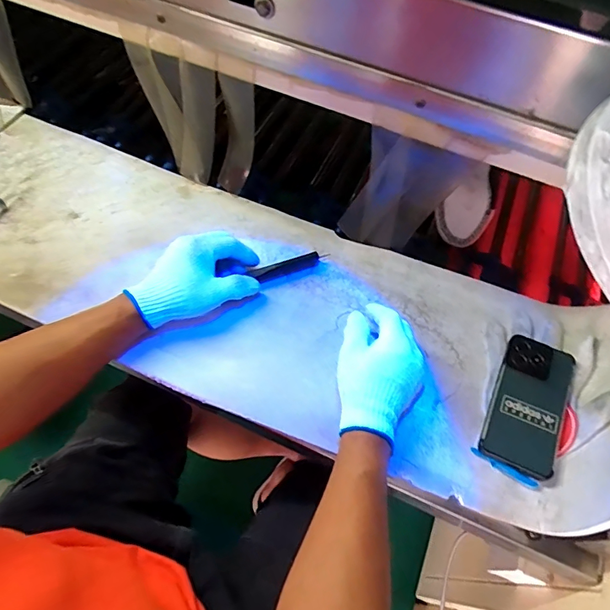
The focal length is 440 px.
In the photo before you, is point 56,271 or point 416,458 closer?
point 416,458

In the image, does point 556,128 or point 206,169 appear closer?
point 556,128

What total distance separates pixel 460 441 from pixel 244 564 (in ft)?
0.972

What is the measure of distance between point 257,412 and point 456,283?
0.331 metres

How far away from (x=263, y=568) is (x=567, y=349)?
0.467 metres

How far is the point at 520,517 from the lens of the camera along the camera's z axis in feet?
1.549

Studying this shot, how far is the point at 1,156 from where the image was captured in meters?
0.673

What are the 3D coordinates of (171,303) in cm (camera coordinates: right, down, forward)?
(-15.8, -0.2, 52.3)

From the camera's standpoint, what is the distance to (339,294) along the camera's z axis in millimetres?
609

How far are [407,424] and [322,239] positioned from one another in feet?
0.953

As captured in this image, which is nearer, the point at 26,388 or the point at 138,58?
the point at 26,388

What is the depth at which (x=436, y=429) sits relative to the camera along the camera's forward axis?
1.713 ft

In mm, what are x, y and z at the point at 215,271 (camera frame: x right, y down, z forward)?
(-114, -44, 568)

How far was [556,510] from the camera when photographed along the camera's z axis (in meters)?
0.466

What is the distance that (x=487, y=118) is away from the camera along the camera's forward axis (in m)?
0.454

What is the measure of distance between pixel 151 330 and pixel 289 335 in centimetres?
17.2

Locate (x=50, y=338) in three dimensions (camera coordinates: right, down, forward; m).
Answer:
(-0.274, 0.036, 0.477)

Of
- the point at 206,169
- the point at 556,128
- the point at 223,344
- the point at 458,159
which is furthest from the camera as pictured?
the point at 206,169

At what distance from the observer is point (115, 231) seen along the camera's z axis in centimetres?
63.3

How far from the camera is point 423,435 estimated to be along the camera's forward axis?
20.35 inches

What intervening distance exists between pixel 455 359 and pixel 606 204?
0.299m

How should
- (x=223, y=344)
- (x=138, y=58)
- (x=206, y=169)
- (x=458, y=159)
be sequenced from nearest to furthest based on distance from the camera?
1. (x=458, y=159)
2. (x=223, y=344)
3. (x=138, y=58)
4. (x=206, y=169)

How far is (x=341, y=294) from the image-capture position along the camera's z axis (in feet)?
1.998
